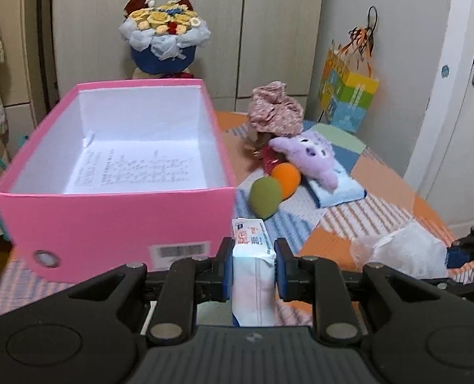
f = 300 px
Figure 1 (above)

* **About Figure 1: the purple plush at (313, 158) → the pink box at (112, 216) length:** 271 mm.
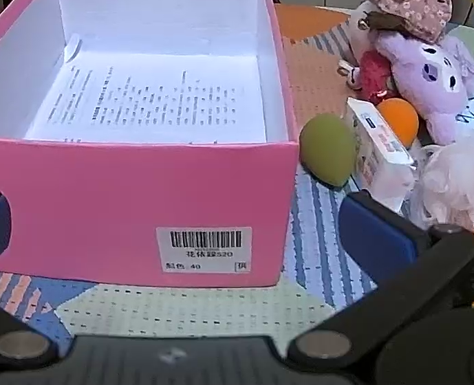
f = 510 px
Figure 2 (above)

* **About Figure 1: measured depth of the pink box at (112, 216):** 209 mm.
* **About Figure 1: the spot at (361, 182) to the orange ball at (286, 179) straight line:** 146 mm.
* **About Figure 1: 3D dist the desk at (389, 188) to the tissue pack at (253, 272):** 399 mm.
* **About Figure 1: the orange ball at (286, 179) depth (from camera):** 388 mm.
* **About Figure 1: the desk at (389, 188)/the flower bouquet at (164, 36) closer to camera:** The desk.
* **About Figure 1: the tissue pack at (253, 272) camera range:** 127 mm.
